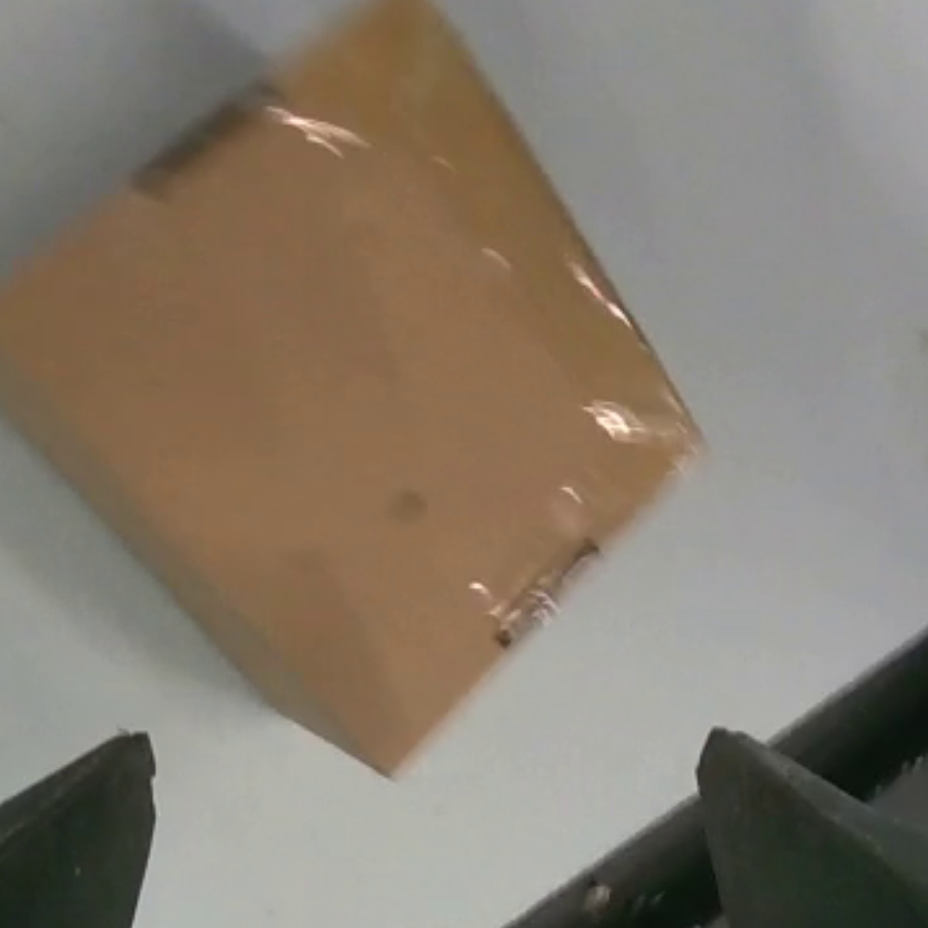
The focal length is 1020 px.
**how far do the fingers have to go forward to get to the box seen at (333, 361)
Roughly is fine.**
7 centimetres

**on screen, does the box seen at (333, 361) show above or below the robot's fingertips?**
above

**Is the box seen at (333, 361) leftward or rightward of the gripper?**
left

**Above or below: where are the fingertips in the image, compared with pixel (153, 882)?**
above

